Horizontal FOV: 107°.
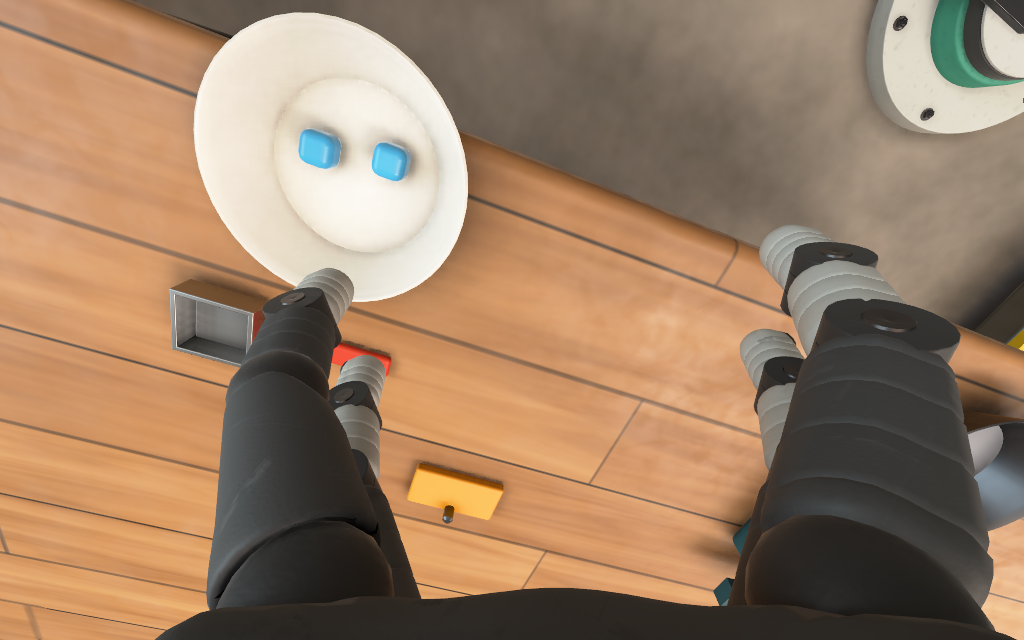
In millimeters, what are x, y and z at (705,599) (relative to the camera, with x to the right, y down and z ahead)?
(232, 335, 458)

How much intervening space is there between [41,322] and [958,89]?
155.5 cm

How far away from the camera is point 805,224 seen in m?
1.03

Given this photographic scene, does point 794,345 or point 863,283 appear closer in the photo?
point 863,283

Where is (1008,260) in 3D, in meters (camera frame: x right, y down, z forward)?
(1.385, -0.166, 1.066)

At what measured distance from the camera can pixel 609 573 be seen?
17.20 inches

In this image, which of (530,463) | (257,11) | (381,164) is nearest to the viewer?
(381,164)

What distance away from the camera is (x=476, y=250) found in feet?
0.89

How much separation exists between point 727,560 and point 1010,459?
0.26 meters

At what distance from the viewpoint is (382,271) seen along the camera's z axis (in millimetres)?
259

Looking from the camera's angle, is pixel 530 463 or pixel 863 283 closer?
pixel 863 283

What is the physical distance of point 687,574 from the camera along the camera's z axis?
436 millimetres

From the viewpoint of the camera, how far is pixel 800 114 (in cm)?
91.4

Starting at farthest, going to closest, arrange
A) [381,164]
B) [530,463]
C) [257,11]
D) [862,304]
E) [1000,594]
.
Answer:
[257,11]
[1000,594]
[530,463]
[381,164]
[862,304]

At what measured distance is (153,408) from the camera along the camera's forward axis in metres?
0.34

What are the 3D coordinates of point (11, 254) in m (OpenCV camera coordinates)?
(-0.362, -0.047, 0.276)

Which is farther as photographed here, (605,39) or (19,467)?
(605,39)

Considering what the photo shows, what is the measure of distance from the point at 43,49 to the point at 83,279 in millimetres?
149

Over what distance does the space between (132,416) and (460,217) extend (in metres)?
0.36

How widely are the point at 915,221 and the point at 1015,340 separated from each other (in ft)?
1.28

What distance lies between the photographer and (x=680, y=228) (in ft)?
0.87

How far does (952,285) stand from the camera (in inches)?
43.33

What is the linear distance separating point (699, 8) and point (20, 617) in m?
1.52
